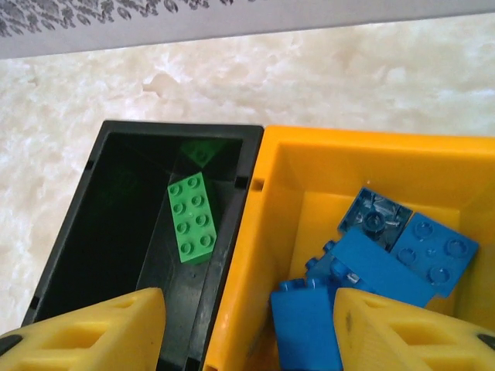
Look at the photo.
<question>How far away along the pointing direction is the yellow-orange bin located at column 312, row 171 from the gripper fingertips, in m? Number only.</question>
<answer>0.103</answer>
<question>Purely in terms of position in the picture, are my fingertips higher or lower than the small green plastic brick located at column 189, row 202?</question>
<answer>lower</answer>
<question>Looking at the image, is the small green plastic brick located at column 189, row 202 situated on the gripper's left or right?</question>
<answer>left</answer>
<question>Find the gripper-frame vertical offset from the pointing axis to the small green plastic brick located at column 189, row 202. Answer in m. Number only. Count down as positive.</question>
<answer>0.038</answer>
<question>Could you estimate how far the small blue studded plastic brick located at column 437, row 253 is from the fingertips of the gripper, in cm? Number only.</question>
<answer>11.1</answer>
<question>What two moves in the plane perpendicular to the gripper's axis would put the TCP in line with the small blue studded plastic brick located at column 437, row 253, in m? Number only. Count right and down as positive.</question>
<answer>(0.095, 0.022)</answer>
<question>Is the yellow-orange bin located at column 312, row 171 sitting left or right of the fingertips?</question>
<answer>right</answer>
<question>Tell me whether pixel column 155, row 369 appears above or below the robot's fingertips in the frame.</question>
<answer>below</answer>
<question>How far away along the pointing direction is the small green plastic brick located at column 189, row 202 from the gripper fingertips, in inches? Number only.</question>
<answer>5.4</answer>
